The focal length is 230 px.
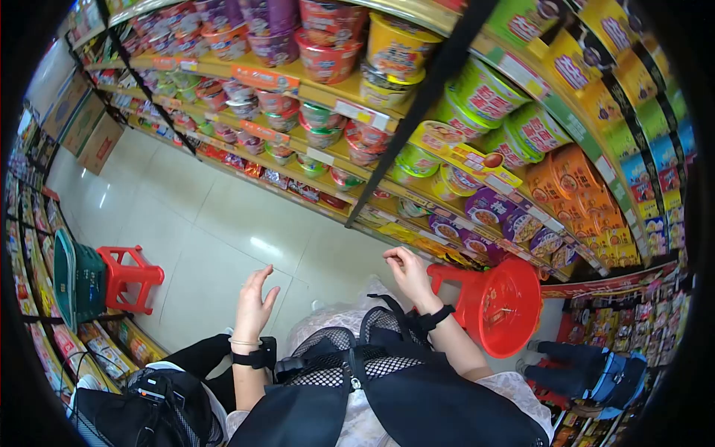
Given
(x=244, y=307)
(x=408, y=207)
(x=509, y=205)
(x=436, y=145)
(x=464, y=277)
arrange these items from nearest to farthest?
(x=244, y=307) < (x=436, y=145) < (x=509, y=205) < (x=408, y=207) < (x=464, y=277)

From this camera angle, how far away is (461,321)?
3.139 feet

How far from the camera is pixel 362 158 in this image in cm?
65.8

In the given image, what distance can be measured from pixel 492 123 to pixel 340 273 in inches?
46.82

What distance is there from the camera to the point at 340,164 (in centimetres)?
74.3

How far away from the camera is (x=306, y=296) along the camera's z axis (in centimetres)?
128.3

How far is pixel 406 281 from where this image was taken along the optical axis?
42.0cm

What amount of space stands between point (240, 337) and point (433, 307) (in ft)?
1.19

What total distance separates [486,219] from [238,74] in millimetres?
904

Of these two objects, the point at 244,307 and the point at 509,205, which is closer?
the point at 244,307

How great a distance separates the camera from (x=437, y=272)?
1366 mm

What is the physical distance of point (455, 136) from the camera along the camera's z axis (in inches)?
16.71

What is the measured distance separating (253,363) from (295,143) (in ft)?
2.12

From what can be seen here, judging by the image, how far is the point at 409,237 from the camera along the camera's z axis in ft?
4.09

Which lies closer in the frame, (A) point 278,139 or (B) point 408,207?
(A) point 278,139

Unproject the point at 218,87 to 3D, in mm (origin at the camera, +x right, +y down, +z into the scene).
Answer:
(-460, -430, 582)

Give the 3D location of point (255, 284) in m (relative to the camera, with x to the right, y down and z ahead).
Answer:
(-0.186, 0.130, 0.386)

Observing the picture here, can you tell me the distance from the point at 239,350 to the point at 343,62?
23.42 inches

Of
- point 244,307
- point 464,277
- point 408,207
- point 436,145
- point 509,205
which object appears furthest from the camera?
point 464,277

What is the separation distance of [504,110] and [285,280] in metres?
1.35

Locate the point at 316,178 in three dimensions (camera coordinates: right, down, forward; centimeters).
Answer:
(-16.4, -15.9, 98.1)

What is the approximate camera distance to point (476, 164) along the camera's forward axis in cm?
47.5
